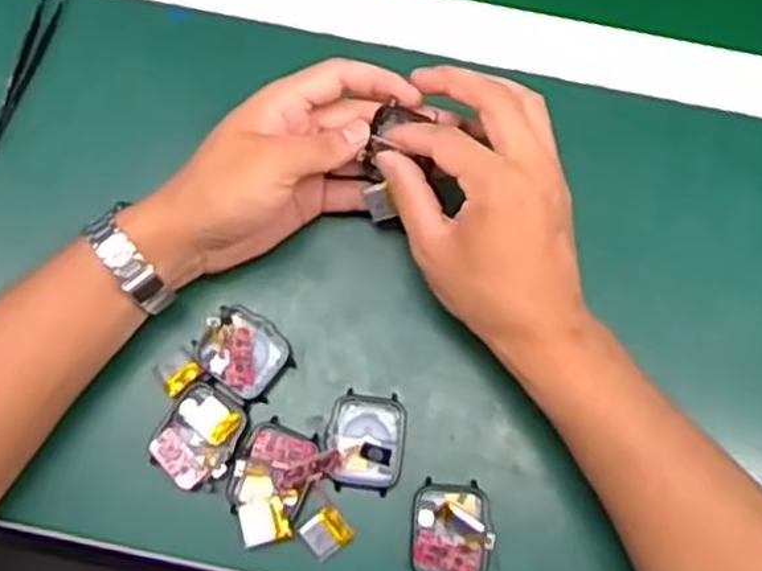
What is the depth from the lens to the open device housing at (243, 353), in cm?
46.3
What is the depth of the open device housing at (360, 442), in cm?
45.1
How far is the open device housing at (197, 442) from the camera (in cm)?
44.5
